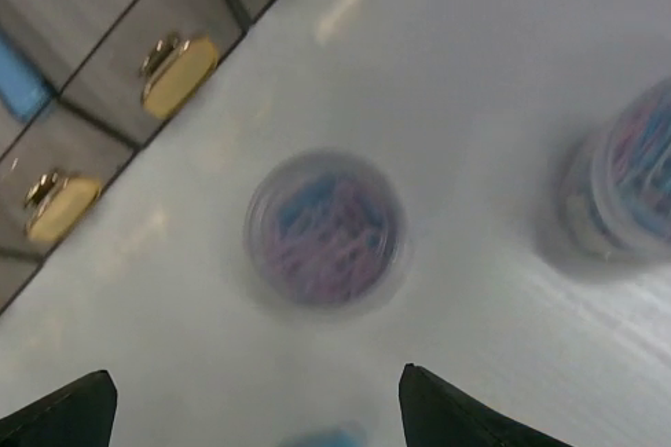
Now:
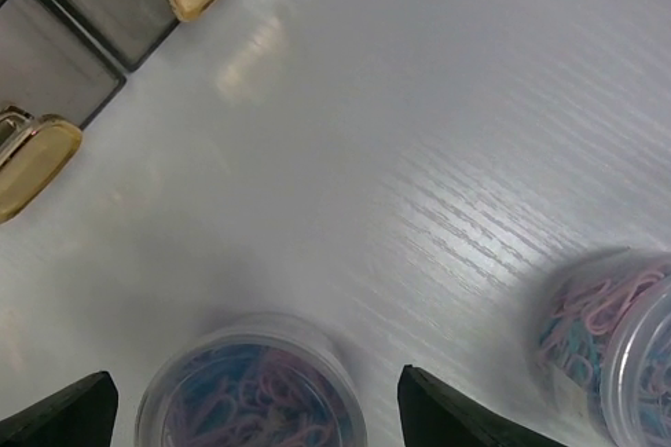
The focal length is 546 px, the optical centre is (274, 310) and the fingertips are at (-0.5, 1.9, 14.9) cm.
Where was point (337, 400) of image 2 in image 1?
[390, 213]
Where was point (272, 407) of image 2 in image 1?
[342, 225]
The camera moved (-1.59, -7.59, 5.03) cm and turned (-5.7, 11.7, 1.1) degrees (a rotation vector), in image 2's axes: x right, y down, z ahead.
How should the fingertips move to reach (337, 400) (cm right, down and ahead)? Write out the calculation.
Match in image 1: (390, 213)
Lens distortion: small
With the camera's turn undone = (390, 213) rotated by (5.7, -11.7, -1.1) degrees = (276, 157)
Disparity in y = 157 − 400 = -243 px
Pixels from centre = 157 − 310 = -153 px
Depth = (focal length × move down − pixels from centre × move ahead) / disparity = (546 × (-7.59) − (-153) × 5.03) / (-243) = (-4144.14 − (-769.59)) / (-243) = -3374.55 / (-243) = 13.9 cm
Right of the camera = (x − centre x) × depth / focal length = (337 − 274) × 13.9 / 546 = 1.6 cm
Down from the camera = (y − centre y) × depth / focal length = (400 − 310) × 13.9 / 546 = 2.3 cm
From the fingertips = (right, down, depth) − fingertips = (1.6, 2.3, 13.9) − (-0.5, 1.9, 14.9) = (2.1, 0.4, -1.0) cm
Between the fingers? maybe
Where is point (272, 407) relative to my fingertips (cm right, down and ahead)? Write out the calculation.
Match in image 1: (342, 225)
Lens distortion: small
With the camera's turn undone = (342, 225) rotated by (5.7, -11.7, -1.1) degrees = (228, 168)
Disparity in y = 168 − 407 = -239 px
Pixels from centre = 168 − 310 = -142 px
Depth = (focal length × move down − pixels from centre × move ahead) / disparity = (546 × (-7.59) − (-142) × 5.03) / (-239) = (-4144.14 − (-714.26)) / (-239) = -3429.88 / (-239) = 14.4 cm
Right of the camera = (x − centre x) × depth / focal length = (272 − 274) × 14.4 / 546 = -0.1 cm
Down from the camera = (y − centre y) × depth / focal length = (407 − 310) × 14.4 / 546 = 2.6 cm
From the fingertips = (right, down, depth) − fingertips = (-0.1, 2.6, 14.4) − (-0.5, 1.9, 14.9) = (0.4, 0.7, -0.5) cm
Between the fingers? yes
